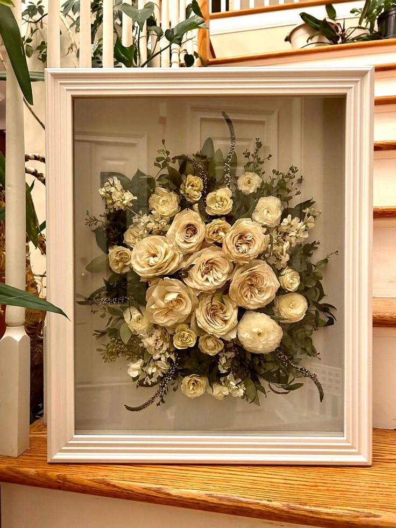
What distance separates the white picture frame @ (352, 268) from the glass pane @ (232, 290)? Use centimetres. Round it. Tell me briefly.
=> I get 18 centimeters.
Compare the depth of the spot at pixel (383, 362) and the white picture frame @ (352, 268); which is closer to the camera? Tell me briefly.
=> Should be the white picture frame @ (352, 268).
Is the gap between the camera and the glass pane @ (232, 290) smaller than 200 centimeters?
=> Yes
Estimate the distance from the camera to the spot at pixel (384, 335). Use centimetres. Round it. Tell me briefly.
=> I'd say 86 centimeters.
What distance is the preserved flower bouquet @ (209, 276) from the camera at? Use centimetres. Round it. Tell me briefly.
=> Somewhere near 74 centimeters.
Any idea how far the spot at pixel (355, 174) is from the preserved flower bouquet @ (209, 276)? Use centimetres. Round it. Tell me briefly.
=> About 26 centimeters, straight-line.
